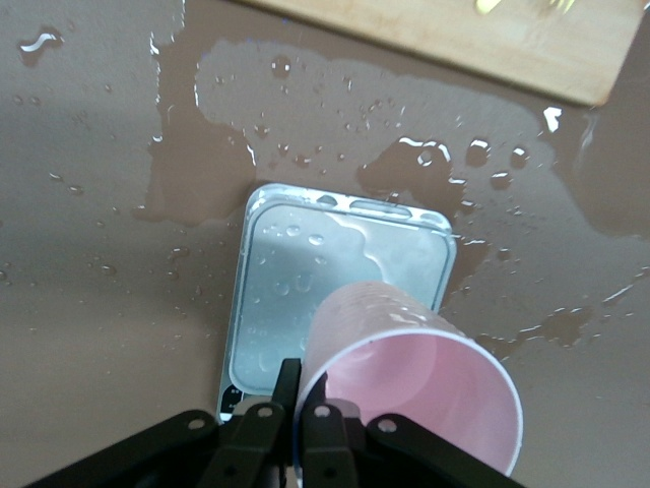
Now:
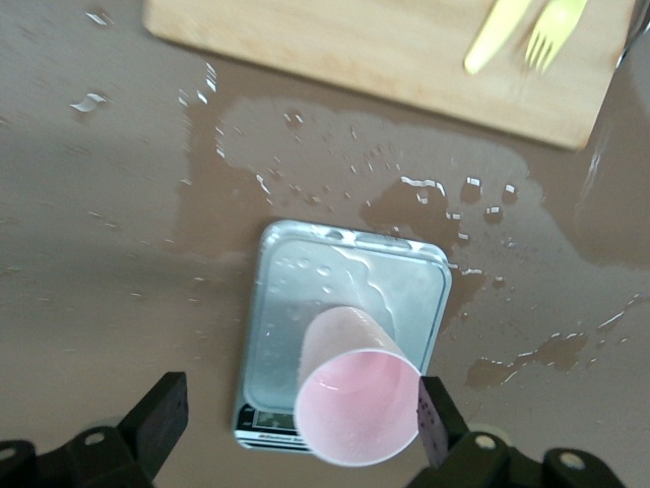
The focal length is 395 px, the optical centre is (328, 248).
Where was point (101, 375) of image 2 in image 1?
[70, 356]
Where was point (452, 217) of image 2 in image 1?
[456, 182]
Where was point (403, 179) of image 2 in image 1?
[404, 139]
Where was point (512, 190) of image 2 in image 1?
[521, 153]
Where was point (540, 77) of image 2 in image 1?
[561, 21]
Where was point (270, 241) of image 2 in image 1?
[256, 207]
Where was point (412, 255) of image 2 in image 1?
[413, 223]
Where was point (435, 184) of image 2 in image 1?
[438, 145]
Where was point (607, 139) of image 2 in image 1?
[628, 96]
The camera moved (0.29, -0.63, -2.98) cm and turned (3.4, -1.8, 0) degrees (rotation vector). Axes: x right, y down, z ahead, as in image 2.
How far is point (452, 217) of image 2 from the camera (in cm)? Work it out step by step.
Match in image 1: (456, 182)
Lens distortion: small
With the camera's turn undone = (456, 182) rotated by (-3.4, 1.8, 0) degrees = (469, 205)
Parallax in x = 469 - 452 = 17 px
Pixels from centre = 469 - 328 = 141 px
Depth = (focal length × move right - pixels from centre × move ahead) / parallax = (395 × 0.29 - 141 × (-2.98)) / 17 = (114.55 - (-420.18)) / 17 = 534.73 / 17 = 31.5 cm
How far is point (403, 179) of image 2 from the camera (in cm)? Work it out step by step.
Match in image 1: (404, 139)
Lens distortion: small
With the camera's turn undone = (404, 139) rotated by (-3.4, 1.8, 0) degrees = (416, 163)
Parallax in y = 163 - 179 = -16 px
Pixels from centre = 163 - 248 = -85 px
Depth = (focal length × move down - pixels from centre × move ahead) / parallax = (395 × (-0.63) - (-85) × (-2.98)) / (-16) = (-248.85 - 253.3) / (-16) = -502.15 / (-16) = 31.4 cm
